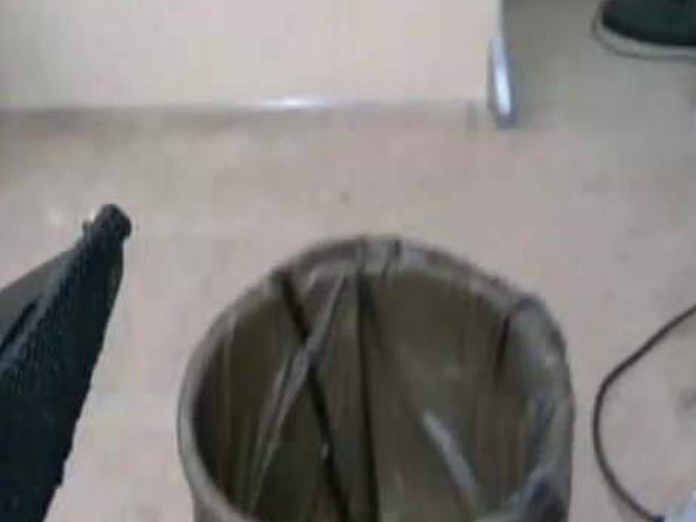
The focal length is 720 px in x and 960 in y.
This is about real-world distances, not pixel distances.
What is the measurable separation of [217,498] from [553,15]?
1867mm

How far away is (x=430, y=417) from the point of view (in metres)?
0.577

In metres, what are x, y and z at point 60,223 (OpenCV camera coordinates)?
(-0.487, -0.047, 1.259)

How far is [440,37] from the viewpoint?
153.1 cm

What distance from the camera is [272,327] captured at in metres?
0.550

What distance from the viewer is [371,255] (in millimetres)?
566

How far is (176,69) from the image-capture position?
160.4 centimetres

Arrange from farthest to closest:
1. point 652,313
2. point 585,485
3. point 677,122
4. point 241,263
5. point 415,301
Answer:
1. point 677,122
2. point 241,263
3. point 652,313
4. point 585,485
5. point 415,301

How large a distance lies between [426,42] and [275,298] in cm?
107.9

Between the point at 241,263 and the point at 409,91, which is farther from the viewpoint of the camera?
the point at 409,91

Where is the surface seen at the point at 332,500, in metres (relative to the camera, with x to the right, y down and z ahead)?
(-0.012, 0.146, 0.591)

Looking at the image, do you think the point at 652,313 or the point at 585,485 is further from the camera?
the point at 652,313

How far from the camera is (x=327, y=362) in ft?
1.894

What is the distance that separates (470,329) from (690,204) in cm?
80.9

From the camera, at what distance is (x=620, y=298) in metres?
0.996

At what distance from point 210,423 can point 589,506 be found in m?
0.424

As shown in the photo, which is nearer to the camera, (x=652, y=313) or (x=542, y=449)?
(x=542, y=449)

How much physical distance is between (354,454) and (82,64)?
1.259 m

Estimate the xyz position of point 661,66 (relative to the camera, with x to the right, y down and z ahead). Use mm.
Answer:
(749, -349, 1697)

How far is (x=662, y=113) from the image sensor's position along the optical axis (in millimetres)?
1481

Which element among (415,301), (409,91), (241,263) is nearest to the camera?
(415,301)

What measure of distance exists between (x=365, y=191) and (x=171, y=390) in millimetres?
494

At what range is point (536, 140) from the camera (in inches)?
55.56
